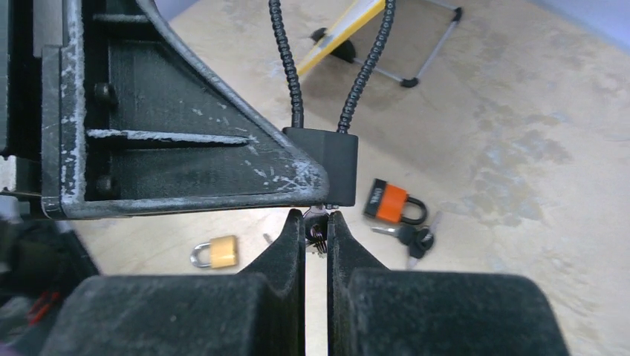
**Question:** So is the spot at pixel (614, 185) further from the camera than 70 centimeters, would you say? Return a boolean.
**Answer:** False

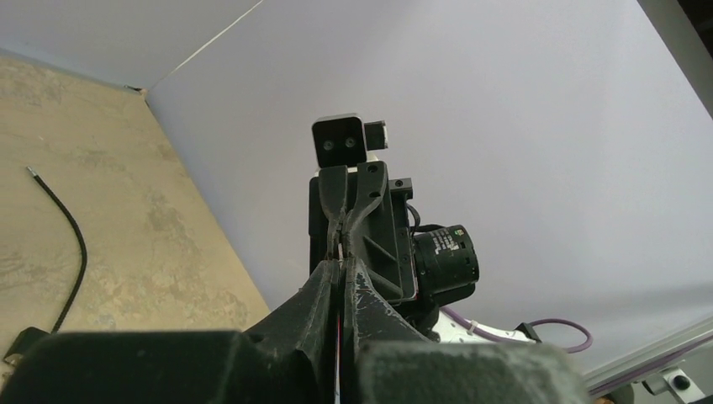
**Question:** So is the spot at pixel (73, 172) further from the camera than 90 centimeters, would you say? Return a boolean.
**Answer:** False

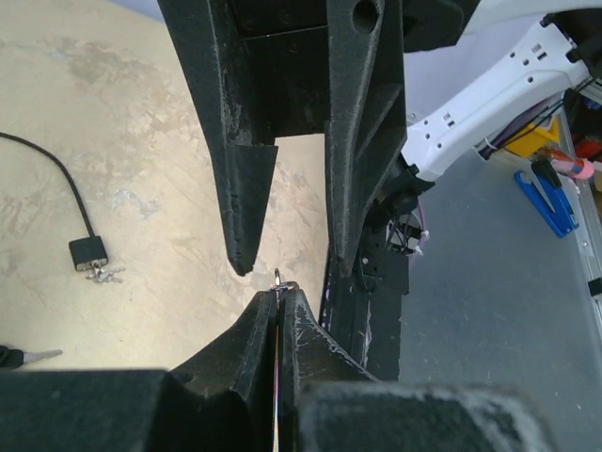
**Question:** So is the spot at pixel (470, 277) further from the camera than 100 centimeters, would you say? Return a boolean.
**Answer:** False

